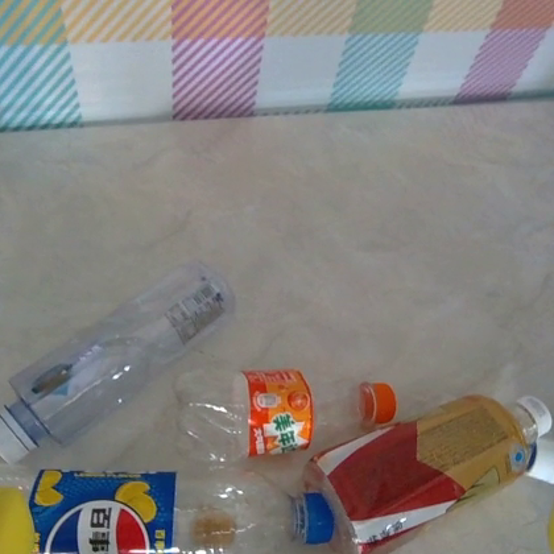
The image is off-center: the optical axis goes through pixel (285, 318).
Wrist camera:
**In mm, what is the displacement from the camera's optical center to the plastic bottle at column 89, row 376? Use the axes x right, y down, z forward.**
[-125, 37, 329]

